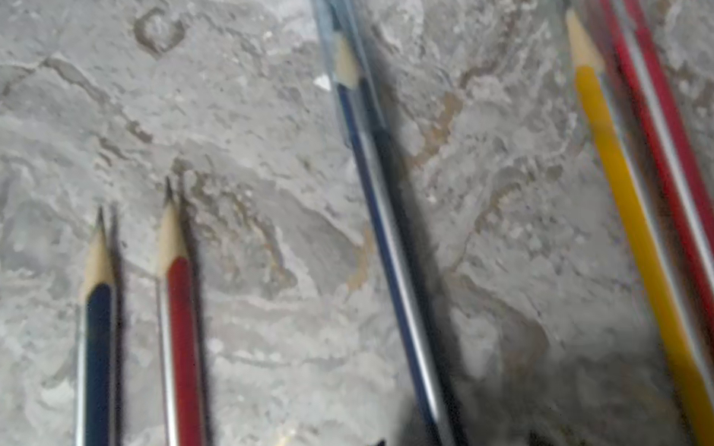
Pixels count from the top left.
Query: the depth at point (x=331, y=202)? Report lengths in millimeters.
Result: 115
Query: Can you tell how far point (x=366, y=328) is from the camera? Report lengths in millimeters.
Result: 109
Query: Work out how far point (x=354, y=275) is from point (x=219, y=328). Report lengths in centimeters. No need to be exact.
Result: 3
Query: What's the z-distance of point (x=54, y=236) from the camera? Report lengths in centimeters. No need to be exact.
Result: 14
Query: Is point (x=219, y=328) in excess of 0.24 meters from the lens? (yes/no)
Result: no
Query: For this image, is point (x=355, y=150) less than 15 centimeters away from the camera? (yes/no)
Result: yes
